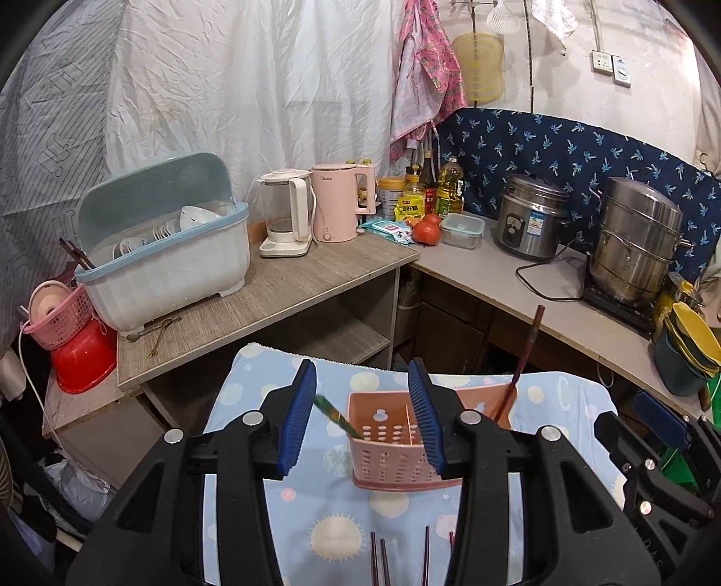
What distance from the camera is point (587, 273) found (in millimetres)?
653

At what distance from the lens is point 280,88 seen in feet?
2.163

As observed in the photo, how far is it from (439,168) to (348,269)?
638mm

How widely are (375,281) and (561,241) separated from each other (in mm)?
843

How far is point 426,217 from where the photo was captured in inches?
37.06

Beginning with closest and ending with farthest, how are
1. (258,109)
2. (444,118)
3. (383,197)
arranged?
(258,109) → (383,197) → (444,118)

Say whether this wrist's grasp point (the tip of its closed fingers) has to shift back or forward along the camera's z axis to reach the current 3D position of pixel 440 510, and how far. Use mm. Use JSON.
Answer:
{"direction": "forward", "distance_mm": 134}

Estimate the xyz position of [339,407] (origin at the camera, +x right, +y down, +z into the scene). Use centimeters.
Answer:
(-3.3, 17.9, 40.8)

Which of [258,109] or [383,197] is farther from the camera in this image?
[383,197]

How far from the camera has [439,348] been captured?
101.5 centimetres

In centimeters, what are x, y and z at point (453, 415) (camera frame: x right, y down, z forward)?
(2.9, 3.9, 7.9)

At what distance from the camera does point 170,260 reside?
43.5cm

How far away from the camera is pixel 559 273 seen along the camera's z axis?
747 mm

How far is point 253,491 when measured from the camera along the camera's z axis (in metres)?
0.049

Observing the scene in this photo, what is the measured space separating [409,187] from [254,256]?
60.1 cm

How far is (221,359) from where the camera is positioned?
2.248 feet

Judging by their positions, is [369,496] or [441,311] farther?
[441,311]

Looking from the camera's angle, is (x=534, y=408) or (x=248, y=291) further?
(x=248, y=291)

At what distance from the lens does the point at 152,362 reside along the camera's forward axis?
39.5 cm

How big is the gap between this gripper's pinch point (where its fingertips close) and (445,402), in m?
0.053

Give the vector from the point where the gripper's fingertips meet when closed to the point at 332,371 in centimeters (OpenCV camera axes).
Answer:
(-4.9, 10.0, 32.9)

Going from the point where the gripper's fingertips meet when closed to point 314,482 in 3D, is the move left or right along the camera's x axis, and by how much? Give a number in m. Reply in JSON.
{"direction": "left", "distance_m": 0.062}

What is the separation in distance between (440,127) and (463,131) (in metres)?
0.129

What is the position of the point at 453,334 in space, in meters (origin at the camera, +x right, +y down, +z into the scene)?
(0.322, 0.145, 0.931)

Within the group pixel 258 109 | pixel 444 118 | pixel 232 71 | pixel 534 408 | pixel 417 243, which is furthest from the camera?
pixel 444 118

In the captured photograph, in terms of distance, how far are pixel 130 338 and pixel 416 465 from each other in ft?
1.922

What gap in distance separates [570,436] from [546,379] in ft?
0.402
